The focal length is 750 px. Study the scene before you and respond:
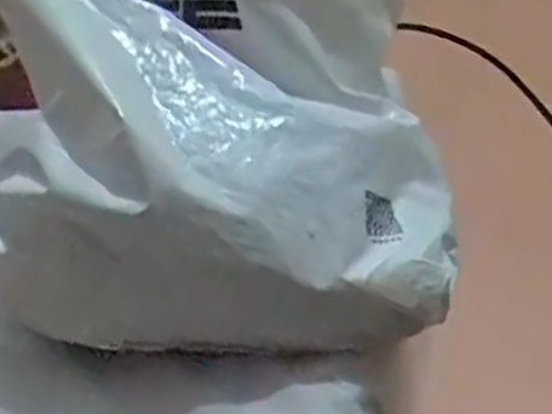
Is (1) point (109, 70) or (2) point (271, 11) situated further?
(2) point (271, 11)

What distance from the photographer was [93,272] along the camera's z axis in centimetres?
41.3

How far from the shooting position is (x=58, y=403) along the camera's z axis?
42.4cm

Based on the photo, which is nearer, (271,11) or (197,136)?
(197,136)

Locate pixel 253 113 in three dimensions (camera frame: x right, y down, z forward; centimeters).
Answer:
(-1.3, -5.3, 43.3)

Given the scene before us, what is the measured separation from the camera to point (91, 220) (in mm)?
403

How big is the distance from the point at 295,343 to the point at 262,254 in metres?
0.058

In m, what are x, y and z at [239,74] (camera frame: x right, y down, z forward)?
(-0.022, -0.079, 0.452)

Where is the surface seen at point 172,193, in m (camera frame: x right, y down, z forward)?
(-0.053, -0.007, 0.394)

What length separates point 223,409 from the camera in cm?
40.1

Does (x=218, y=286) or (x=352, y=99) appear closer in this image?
(x=218, y=286)

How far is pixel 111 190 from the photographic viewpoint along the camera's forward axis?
401 millimetres

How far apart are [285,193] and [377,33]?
187mm

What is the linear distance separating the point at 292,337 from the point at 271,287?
0.034m

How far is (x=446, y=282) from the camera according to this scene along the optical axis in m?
0.434

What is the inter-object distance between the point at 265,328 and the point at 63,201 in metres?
0.128

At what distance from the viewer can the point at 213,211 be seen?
397 millimetres

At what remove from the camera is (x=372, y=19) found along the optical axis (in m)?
0.532

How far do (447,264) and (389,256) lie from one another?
43mm

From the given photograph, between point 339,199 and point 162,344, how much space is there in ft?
0.419

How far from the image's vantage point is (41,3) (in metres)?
0.444
